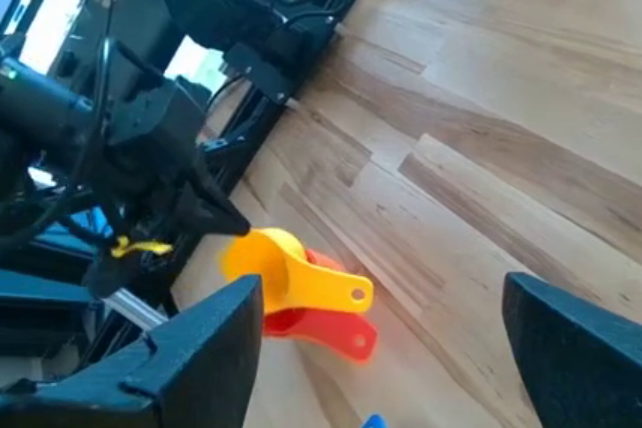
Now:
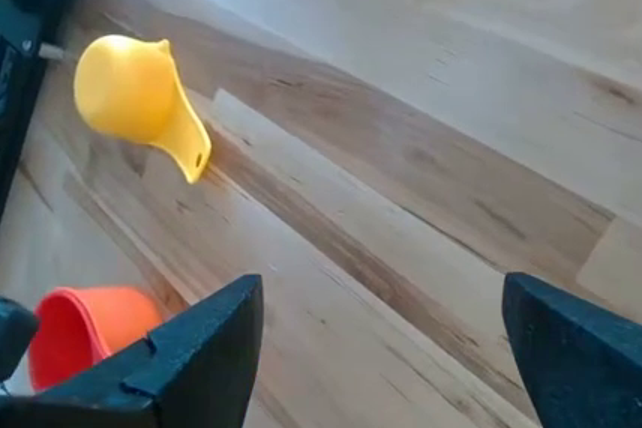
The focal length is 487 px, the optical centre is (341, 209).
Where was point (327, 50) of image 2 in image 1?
[511, 114]
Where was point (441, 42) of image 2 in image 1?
[594, 113]
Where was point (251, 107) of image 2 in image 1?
[447, 146]
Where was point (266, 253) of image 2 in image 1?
[446, 240]
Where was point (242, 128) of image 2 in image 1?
[438, 158]
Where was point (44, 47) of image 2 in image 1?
[290, 99]
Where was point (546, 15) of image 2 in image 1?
out of view
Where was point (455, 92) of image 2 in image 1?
[600, 142]
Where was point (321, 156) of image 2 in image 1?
[497, 178]
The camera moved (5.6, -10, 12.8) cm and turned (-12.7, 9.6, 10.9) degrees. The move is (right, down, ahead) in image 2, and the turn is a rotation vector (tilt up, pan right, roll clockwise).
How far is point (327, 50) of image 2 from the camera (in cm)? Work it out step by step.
Match in image 1: (511, 114)
Lens distortion: small
With the camera's turn undone = (511, 114) rotated by (12.7, -9.6, -10.9) degrees = (401, -23)
Disparity in x = 401 - 327 = 74 px
Pixels from centre = 401 - 341 = 60 px
Depth = (focal length * move right - pixels from centre * move ahead) / disparity = (487 * 5.6 - 60 * 12.8) / 74 = (2727.2 - 768) / 74 = 1959.2 / 74 = 26.5 cm
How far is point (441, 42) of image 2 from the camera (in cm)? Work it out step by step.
Match in image 1: (594, 113)
Lens distortion: small
With the camera's turn undone = (594, 113) rotated by (12.7, -9.6, -10.9) degrees = (481, -35)
Disparity in y = -35 - 42 = -77 px
Pixels from centre = -35 - 209 = -244 px
Depth = (focal length * move down - pixels from centre * move ahead) / disparity = (487 * (-10) - (-244) * 12.8) / (-77) = (-4870 - (-3123.2)) / (-77) = -1746.8 / (-77) = 22.7 cm
